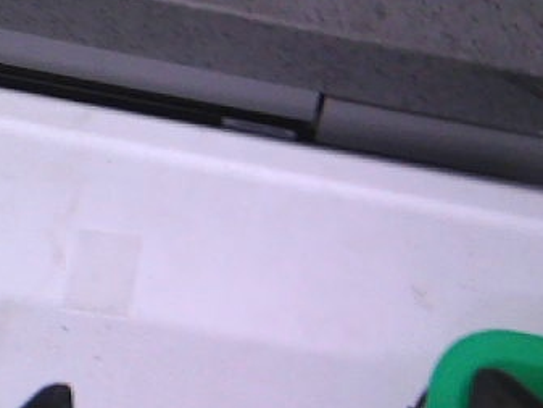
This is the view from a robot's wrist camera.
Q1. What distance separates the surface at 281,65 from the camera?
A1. Depth: 13.9 in.

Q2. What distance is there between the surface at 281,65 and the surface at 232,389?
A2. approx 5.7 in

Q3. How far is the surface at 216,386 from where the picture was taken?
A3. It's about 13.6 in away.

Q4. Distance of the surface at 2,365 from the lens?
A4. It's 13.3 in away.

